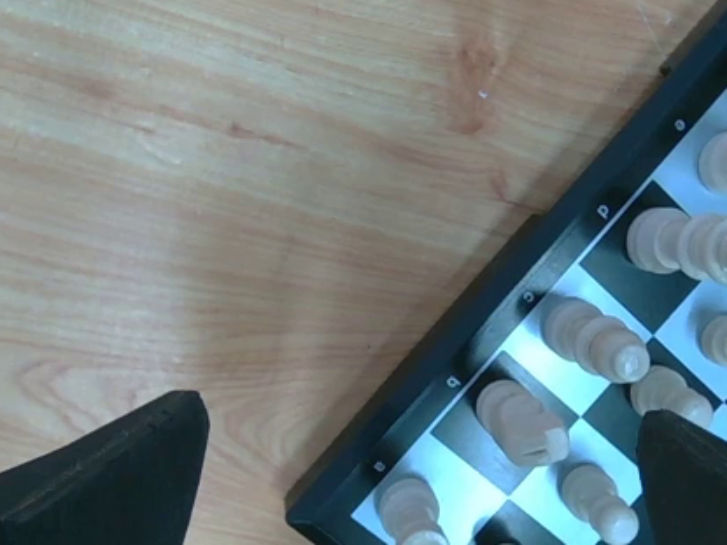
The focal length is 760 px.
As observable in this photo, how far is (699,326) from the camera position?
212mm

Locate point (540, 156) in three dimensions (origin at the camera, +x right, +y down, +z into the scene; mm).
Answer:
(52, -34, 220)

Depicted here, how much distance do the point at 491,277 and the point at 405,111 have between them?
0.053 m

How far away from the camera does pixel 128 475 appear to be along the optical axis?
11.4cm

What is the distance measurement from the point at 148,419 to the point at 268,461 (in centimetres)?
10.2

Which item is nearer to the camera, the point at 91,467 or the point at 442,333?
the point at 91,467

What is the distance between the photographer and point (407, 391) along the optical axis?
21.1 centimetres

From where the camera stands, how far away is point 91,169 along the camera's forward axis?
0.212 m

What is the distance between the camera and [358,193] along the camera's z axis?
218mm

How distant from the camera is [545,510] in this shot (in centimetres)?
21.6

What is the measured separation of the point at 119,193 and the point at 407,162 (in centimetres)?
8.0

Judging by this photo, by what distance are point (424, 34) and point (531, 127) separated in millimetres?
40

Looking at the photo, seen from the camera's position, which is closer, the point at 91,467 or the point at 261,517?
the point at 91,467

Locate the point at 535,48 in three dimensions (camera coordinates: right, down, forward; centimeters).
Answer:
(4.9, -6.4, 21.7)

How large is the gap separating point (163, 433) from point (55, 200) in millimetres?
109

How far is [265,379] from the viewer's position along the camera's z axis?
0.728 feet

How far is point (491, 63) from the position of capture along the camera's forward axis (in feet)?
0.711

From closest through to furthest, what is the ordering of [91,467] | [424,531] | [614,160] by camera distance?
[91,467], [424,531], [614,160]

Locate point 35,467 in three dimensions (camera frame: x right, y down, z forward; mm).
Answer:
(-44, 27, 105)

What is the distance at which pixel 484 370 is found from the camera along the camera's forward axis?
21.1cm

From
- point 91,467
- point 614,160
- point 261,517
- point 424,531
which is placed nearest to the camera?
point 91,467

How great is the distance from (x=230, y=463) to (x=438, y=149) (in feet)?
0.361
